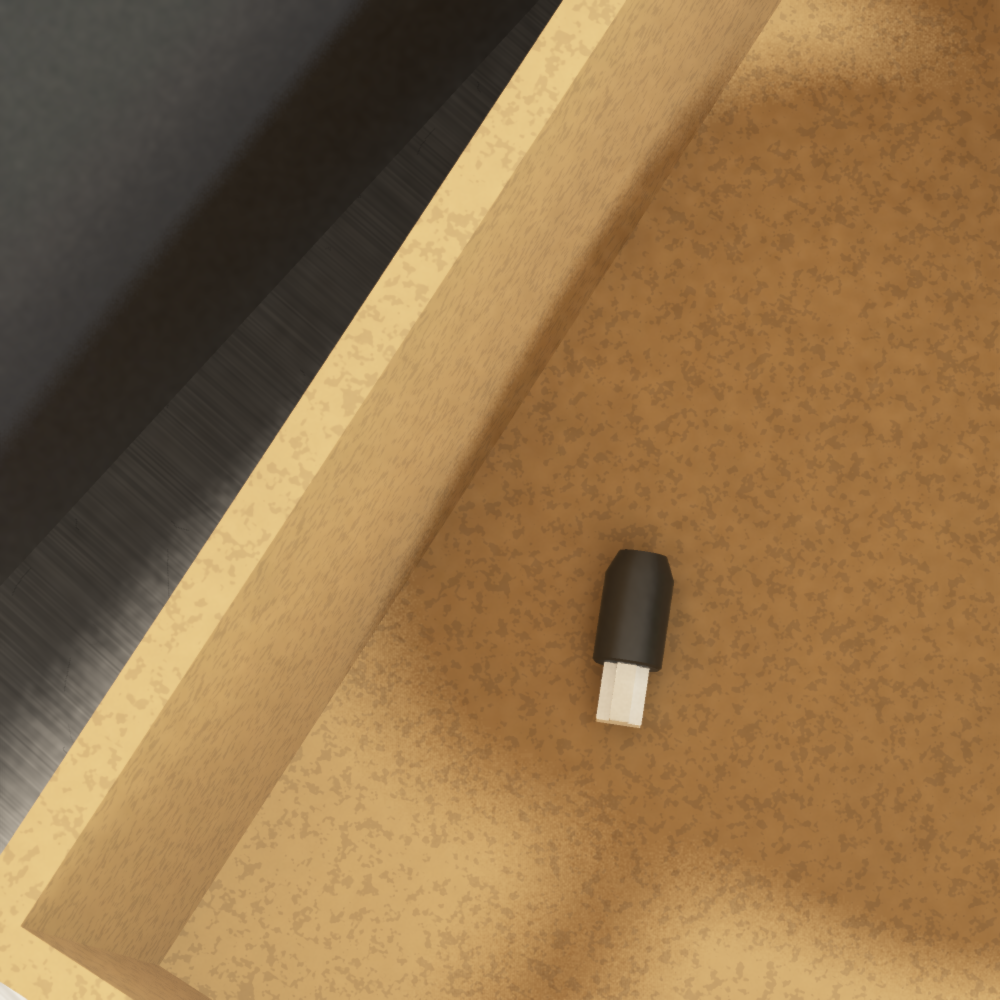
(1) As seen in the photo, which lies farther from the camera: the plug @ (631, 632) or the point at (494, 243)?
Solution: The plug @ (631, 632).
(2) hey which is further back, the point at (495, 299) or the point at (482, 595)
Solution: The point at (482, 595).
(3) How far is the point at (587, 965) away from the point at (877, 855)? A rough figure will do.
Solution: 8 cm.
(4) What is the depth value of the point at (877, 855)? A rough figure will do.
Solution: 78 cm.
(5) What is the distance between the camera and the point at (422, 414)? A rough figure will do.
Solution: 66 cm.
